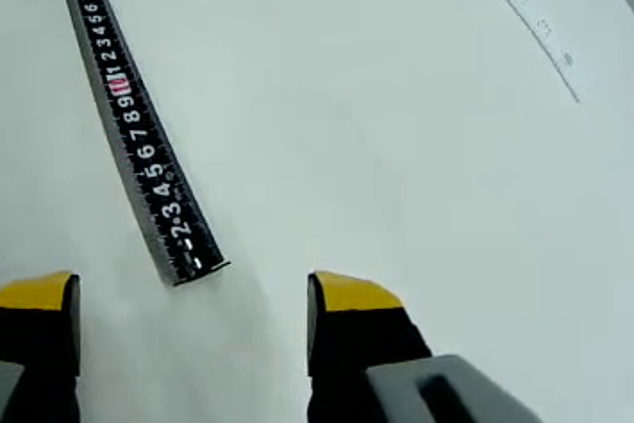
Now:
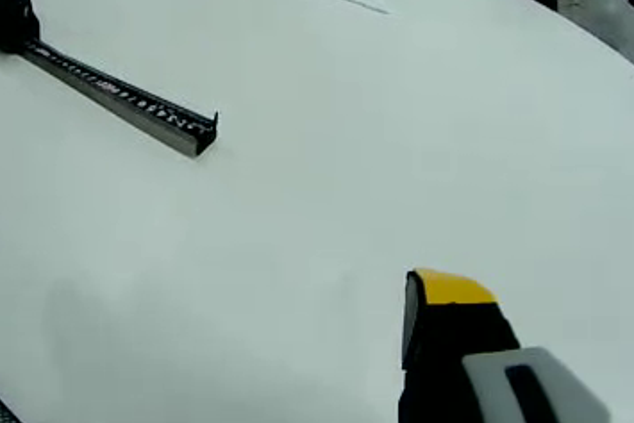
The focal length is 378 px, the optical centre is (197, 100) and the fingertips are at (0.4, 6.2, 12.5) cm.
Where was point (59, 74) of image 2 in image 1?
[72, 4]
